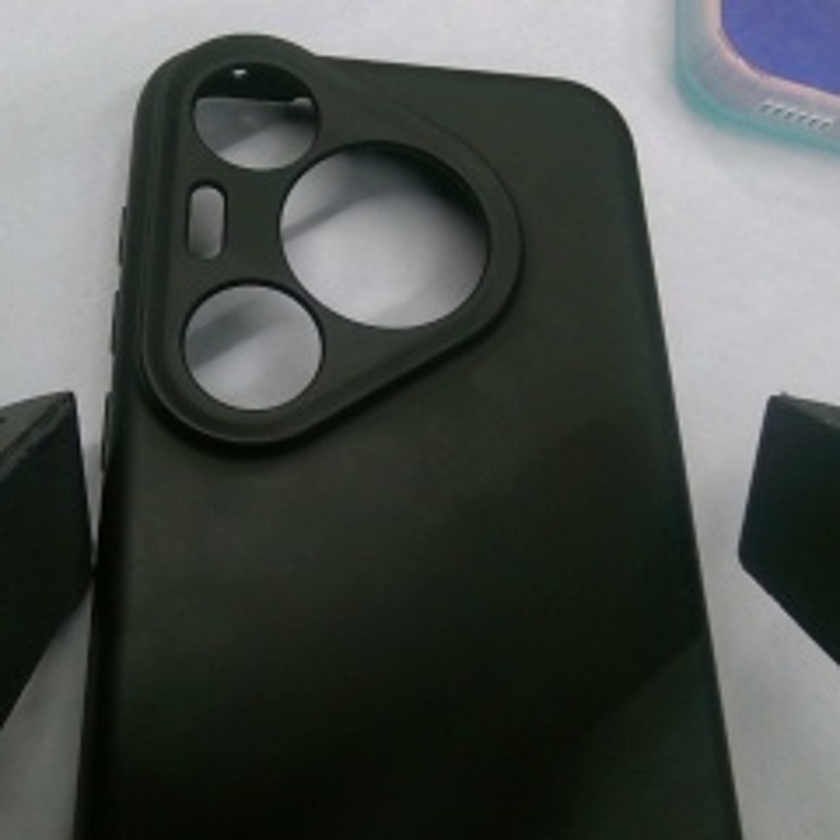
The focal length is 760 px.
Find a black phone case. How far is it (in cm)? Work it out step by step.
Pixel: (400, 659)
Opposite edges: (106, 437), (677, 437)
Apparent size = 677 - 106 = 571 px
Actual size ≈ 7.1 cm
Distance = focal length * actual size / apparent size = 760 * 7.1 / 571 = 9.5 cm
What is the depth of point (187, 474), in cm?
9.0
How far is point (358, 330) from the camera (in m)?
0.09
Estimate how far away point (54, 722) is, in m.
0.09
